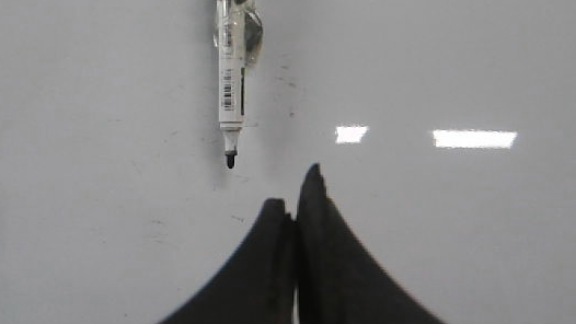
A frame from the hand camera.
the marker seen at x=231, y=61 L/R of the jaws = Left.
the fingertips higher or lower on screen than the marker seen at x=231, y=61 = Lower.
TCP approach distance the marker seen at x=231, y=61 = 20 cm.
